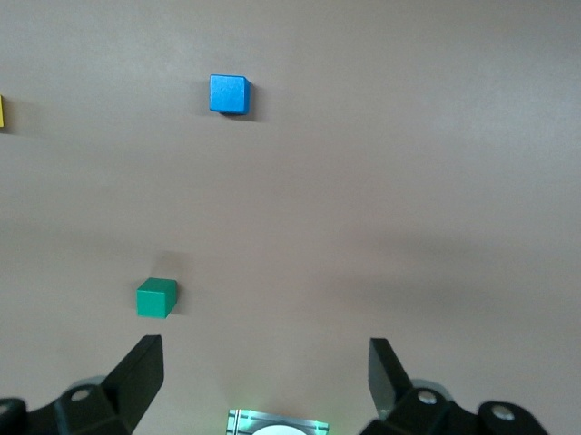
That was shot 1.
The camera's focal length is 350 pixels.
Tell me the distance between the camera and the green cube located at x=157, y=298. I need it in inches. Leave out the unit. 22.6
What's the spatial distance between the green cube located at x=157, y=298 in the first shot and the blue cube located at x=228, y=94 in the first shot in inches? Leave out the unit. 13.5
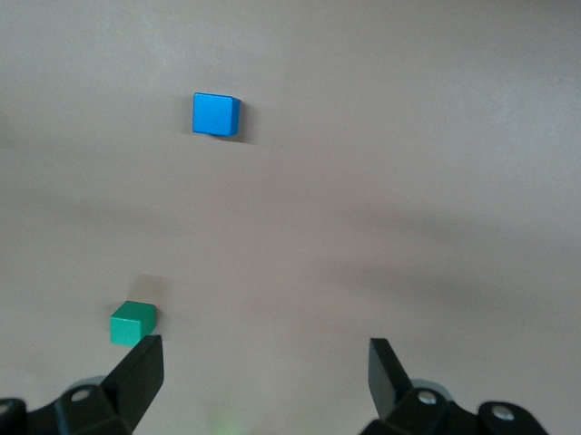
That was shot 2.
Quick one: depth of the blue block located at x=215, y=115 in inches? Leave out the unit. 17.3
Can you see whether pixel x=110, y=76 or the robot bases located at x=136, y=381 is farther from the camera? pixel x=110, y=76
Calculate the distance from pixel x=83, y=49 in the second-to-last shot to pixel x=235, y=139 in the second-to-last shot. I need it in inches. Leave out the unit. 10.4
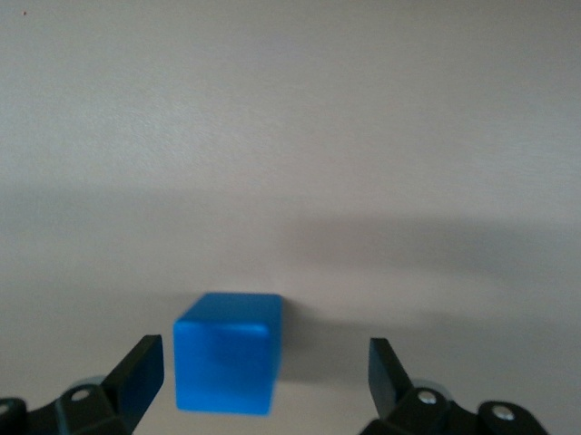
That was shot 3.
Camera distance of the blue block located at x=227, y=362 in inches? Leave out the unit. 6.8
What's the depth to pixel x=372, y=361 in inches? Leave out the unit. 5.5
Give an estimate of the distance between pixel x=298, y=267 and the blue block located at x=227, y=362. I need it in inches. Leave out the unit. 2.7
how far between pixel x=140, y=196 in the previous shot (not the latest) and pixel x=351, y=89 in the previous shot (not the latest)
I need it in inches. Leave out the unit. 13.5
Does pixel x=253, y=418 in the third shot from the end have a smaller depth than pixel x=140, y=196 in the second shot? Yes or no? No
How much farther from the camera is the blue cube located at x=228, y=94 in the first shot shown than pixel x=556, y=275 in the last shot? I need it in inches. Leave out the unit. 11.3
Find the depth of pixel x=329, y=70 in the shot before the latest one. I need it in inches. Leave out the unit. 18.3
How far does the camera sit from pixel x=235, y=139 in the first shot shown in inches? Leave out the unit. 21.8
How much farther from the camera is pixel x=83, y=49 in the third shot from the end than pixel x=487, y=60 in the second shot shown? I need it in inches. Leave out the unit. 2.9
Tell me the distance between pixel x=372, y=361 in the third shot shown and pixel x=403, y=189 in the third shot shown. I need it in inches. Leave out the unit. 4.1
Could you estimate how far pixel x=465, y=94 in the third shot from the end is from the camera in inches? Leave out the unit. 20.7
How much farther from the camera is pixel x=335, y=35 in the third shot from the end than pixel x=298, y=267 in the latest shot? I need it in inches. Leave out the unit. 11.7
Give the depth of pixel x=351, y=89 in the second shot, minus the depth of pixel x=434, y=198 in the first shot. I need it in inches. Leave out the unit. -3.8
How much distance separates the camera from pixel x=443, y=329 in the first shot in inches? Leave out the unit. 24.5
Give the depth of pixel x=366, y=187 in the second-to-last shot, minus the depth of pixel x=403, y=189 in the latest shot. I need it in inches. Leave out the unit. 11.9
